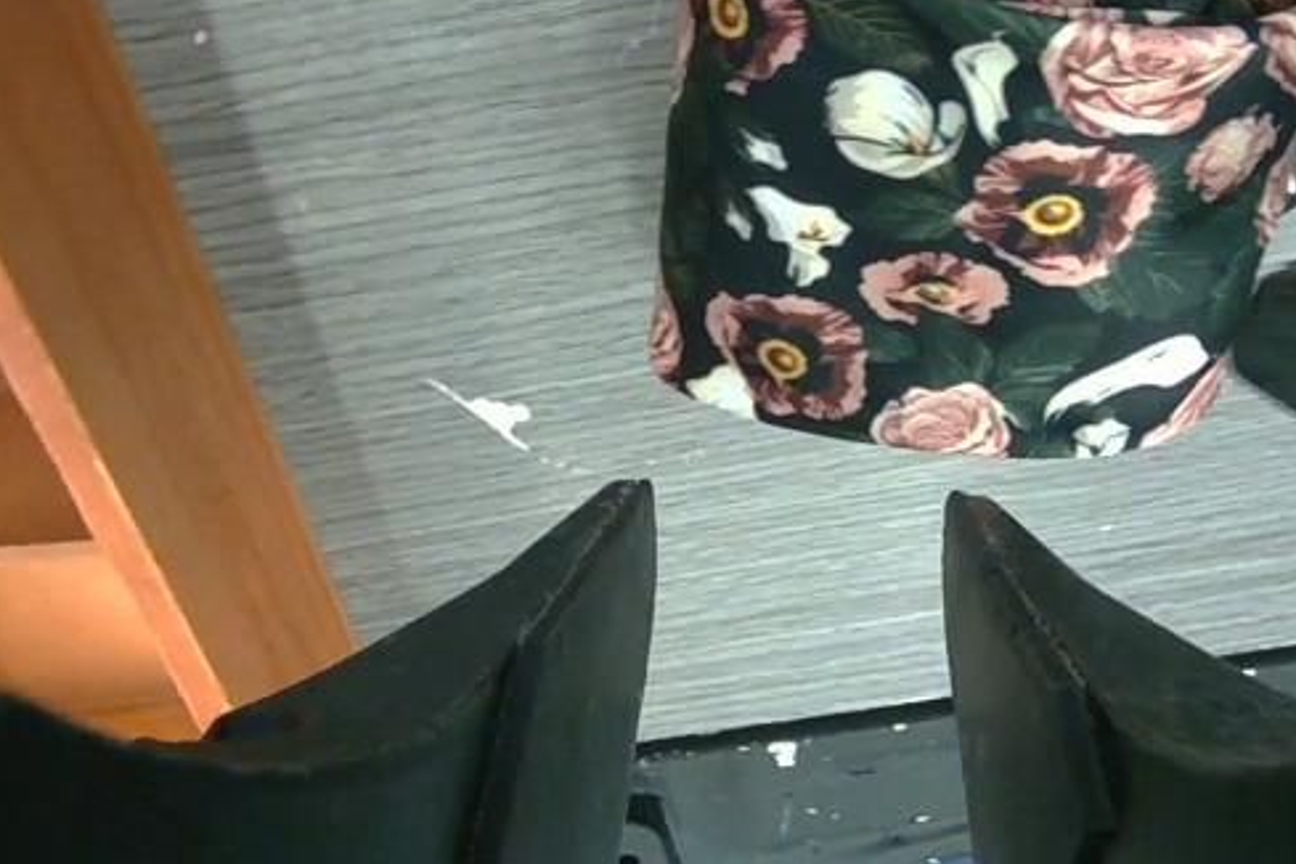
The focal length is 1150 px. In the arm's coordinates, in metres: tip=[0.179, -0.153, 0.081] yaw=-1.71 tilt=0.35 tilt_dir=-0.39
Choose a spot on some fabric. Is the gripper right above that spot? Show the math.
Fabric: at (997, 72)
Where the gripper would land: (783, 418)
Error right in the picture: about 0.024 m
Error up in the picture: about 0.053 m
Picture right, in the arm's axes = (cos(yaw), sin(yaw)) = (cos(-1.71), sin(-1.71)) = (-0.139, -0.990)
Picture up, in the arm's axes = (-sin(yaw), cos(yaw)) = (0.990, -0.139)
Move = error right * picture right + error up * picture up = 0.024 * (-0.139, -0.990) + 0.053 * (0.990, -0.139) = (0.049, -0.031) m
New position = tip + move = (0.179, -0.153) + (0.049, -0.031) = (0.228, -0.184) m
Length of the move = sqrt(0.049^2 + (-0.031)^2) = 0.058 m
Lined up (within 0.02 m)? 0.058 >= 0.02, so no
